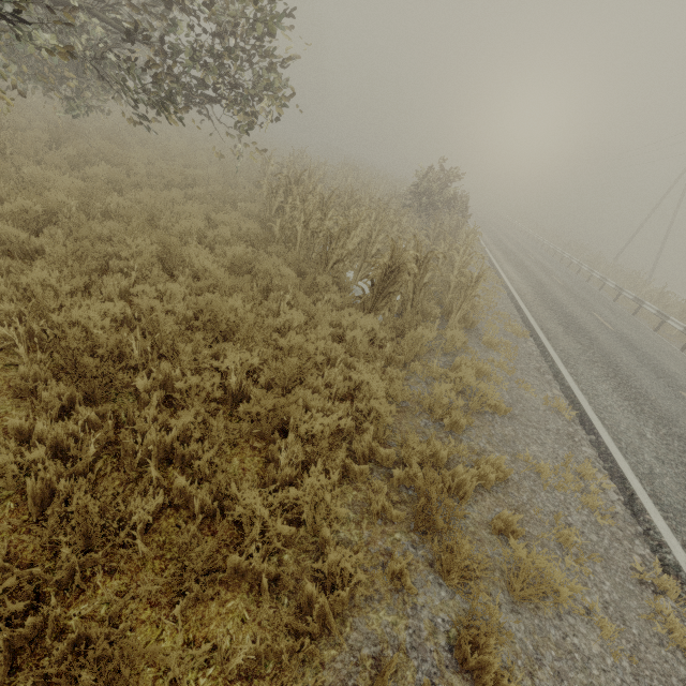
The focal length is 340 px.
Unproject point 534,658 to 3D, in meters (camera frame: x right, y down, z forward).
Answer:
(1.57, 2.59, 2.81)

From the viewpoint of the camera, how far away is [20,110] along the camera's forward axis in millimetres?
11367

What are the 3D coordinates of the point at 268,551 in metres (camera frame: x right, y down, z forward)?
(-0.63, 1.76, 2.90)

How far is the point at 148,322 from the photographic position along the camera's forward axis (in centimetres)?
448

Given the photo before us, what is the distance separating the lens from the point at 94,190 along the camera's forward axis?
7.75m

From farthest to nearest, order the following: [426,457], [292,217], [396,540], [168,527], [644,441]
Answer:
[292,217]
[644,441]
[426,457]
[396,540]
[168,527]

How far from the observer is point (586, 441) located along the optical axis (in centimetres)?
590

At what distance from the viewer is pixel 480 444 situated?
4.95 metres

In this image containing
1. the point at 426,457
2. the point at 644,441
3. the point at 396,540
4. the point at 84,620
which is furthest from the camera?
the point at 644,441

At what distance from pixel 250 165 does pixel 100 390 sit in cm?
1705

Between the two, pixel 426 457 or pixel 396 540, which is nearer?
pixel 396 540

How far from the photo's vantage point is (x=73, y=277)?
5113 millimetres

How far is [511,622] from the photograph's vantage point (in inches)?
118

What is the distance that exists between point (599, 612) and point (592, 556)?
600 millimetres

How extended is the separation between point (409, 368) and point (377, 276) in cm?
190

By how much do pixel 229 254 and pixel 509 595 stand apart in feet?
22.7

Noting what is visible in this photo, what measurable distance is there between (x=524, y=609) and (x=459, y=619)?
96cm

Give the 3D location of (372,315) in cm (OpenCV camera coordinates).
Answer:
(57, -53, 659)

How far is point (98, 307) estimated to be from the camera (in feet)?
14.0

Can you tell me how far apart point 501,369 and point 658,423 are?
3.20 metres

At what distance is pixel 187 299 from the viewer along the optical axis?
5441 mm

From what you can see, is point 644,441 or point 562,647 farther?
point 644,441

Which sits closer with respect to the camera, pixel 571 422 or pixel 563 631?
pixel 563 631
